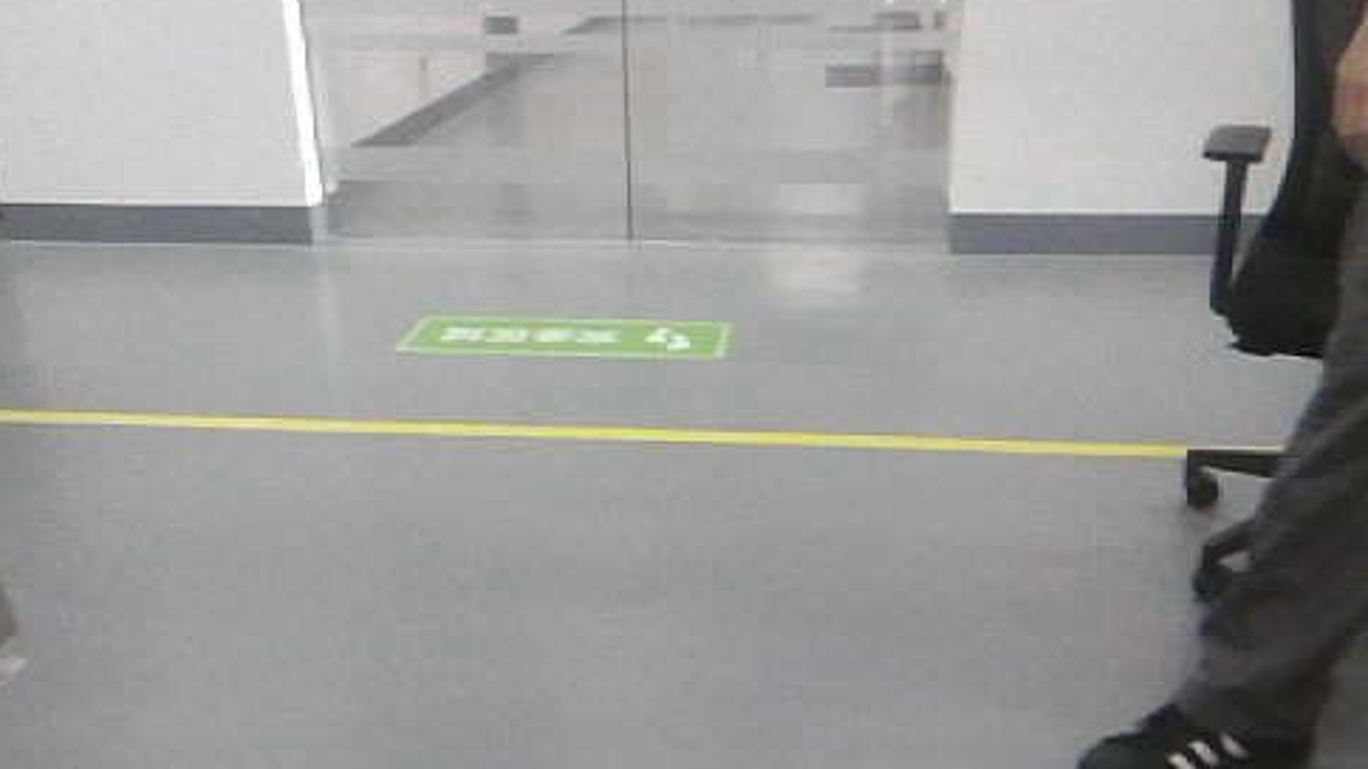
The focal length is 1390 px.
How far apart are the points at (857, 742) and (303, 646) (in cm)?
77.9
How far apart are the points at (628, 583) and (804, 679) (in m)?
0.40
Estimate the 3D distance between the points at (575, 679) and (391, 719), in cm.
25.4
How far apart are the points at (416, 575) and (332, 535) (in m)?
0.23
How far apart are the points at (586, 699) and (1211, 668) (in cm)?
76.8
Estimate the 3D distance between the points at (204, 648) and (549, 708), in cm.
52.8
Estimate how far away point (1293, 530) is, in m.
1.51
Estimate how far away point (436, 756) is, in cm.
171.4
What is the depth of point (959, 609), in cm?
196.1
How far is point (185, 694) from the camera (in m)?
1.86
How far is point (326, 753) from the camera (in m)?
1.72
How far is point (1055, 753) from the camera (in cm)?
169.1
